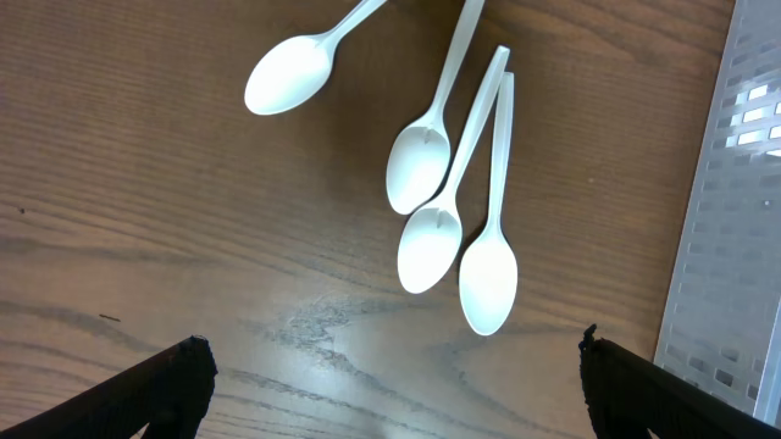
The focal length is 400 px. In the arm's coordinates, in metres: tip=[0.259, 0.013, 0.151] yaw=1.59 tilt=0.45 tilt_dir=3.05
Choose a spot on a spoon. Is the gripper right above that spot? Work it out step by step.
Spoon: pixel (291, 72)
Spot straight below the gripper: (377, 268)
Gap right in the image ≈ -0.055 m
Gap up in the image ≈ 0.122 m
Image right, in the arm's axes = (cos(yaw), sin(yaw)) = (cos(1.59), sin(1.59)) = (-0.019, 1.000)
Image up, in the arm's axes = (-sin(yaw), cos(yaw)) = (-1.000, -0.019)
Move = gap right · image right + gap up · image up = -0.055 · (-0.019, 1.000) + 0.122 · (-1.000, -0.019) = (-0.121, -0.057) m
Target = tip + move = (0.259, 0.013) + (-0.121, -0.057) = (0.138, -0.044) m
Distance to move = √((-0.121)² + (-0.057)²) = 0.134 m
Lined up (within 0.02 m)? 0.134 ≥ 0.02, so no
